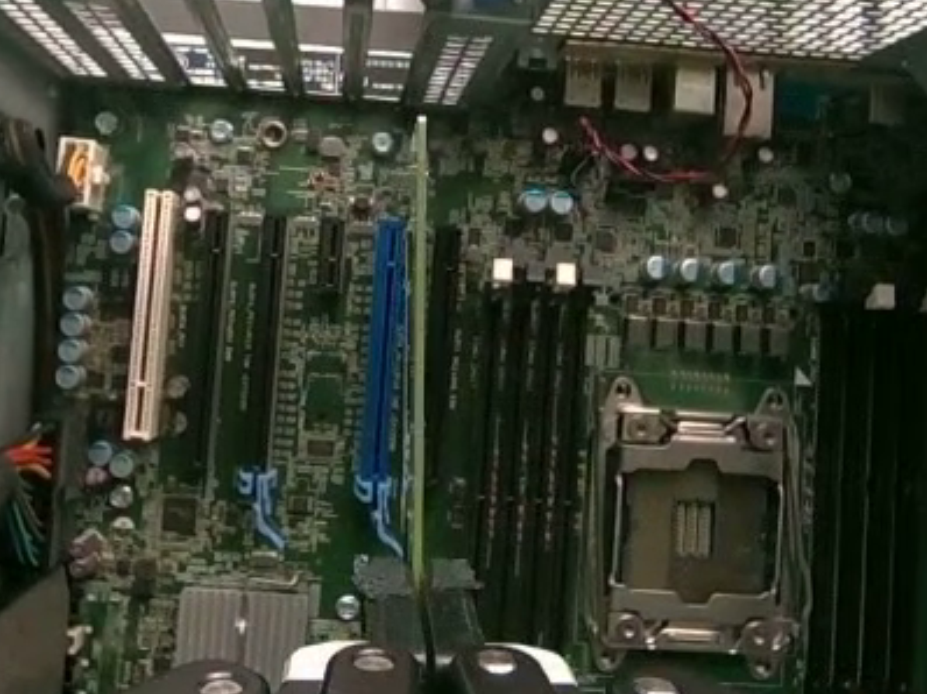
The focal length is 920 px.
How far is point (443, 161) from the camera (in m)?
0.337
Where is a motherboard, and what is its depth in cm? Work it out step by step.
Location: (490, 350)
Edges: (56, 390), (816, 388)
Span in the image = √((816 - 56)² + (390 - 388)²) = 760 px
Physical span ≈ 27.5 cm
Depth = focal length · physical span / span in the image = 920 · 27.5 / 760 = 33.3 cm
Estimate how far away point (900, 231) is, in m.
0.332
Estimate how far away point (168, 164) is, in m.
0.334
